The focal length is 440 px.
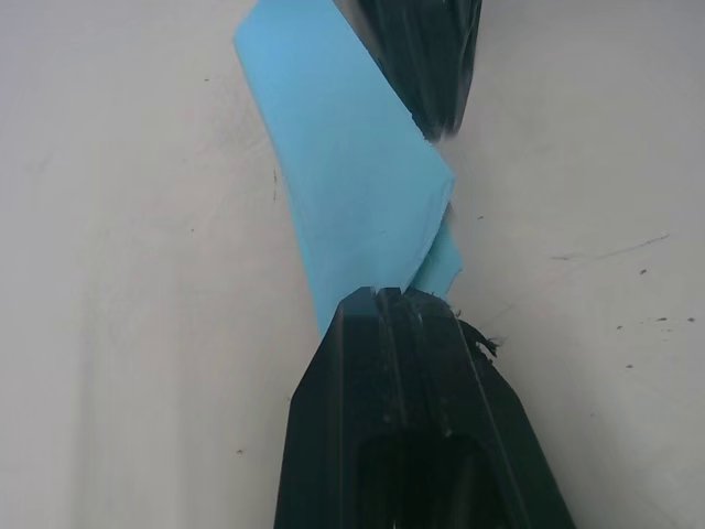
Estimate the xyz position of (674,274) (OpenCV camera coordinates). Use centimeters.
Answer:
(6.7, 0.2, 8.9)

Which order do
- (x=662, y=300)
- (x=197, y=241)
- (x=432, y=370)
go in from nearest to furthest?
(x=432, y=370) < (x=662, y=300) < (x=197, y=241)

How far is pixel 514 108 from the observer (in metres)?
0.11

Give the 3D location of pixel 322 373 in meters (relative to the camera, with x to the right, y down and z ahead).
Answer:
(-0.005, 0.016, 0.065)

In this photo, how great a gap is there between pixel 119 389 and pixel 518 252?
118 millimetres

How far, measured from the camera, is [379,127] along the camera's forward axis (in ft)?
0.36

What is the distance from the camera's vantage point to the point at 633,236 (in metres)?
0.10

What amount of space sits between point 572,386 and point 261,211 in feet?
0.30

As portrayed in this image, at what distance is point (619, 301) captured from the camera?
9.1cm

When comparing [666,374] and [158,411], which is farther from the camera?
[158,411]

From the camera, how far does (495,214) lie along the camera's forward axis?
0.343 ft

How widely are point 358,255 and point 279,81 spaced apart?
6.3cm

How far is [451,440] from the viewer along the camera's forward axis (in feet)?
0.18

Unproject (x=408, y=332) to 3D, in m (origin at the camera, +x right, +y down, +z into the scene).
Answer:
(0.009, 0.011, 0.068)

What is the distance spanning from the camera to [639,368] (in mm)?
85

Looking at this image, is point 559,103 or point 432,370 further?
point 559,103

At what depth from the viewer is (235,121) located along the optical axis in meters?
0.15

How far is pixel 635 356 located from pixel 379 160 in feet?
0.23

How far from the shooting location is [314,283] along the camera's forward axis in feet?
0.35

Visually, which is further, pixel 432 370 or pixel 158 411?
pixel 158 411

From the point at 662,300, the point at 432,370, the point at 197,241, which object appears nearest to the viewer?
the point at 432,370

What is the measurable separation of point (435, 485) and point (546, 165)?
0.08 meters

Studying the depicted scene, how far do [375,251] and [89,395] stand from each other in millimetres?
101
